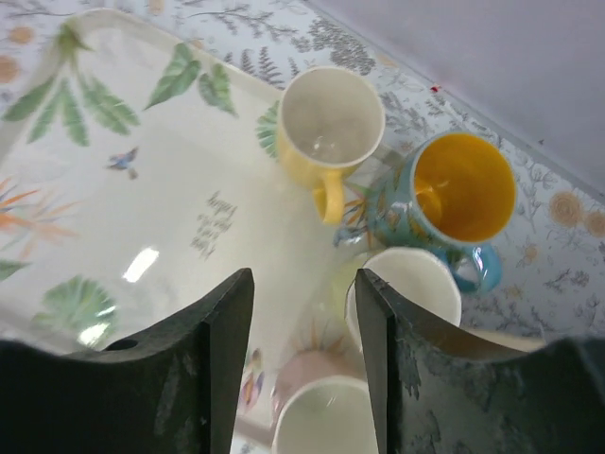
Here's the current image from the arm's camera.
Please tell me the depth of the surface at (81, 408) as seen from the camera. The depth is 46 millimeters.
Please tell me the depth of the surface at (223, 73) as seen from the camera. The depth is 371 millimeters.
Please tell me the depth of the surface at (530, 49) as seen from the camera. The depth is 316 millimeters.
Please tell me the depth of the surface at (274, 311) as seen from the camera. The depth is 353 millimeters.
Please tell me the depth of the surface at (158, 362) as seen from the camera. The depth is 61 millimeters.
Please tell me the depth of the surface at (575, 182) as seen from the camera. The depth is 412 millimeters.
